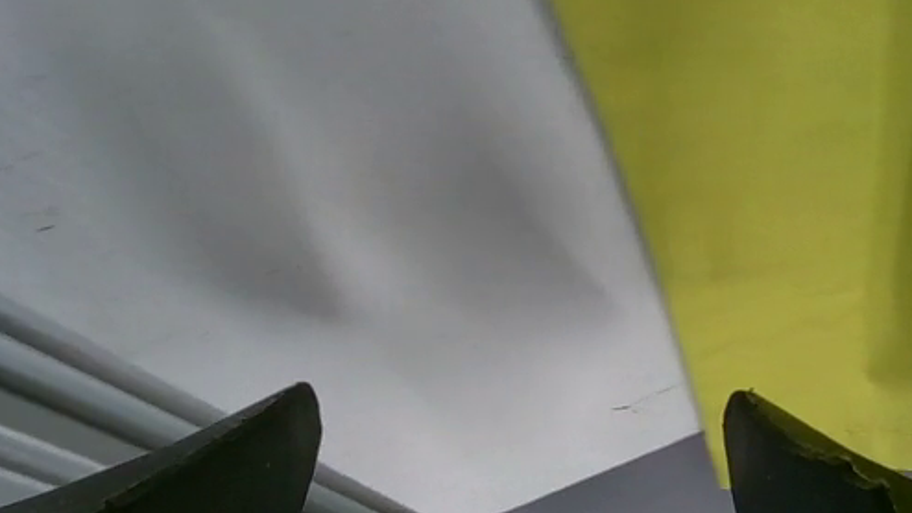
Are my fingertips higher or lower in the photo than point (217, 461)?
Higher

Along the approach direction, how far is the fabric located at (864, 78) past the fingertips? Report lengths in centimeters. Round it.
About 4 centimetres

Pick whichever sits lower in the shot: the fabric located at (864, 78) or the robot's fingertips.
The robot's fingertips

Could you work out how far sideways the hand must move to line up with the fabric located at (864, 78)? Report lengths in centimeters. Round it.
6 centimetres right

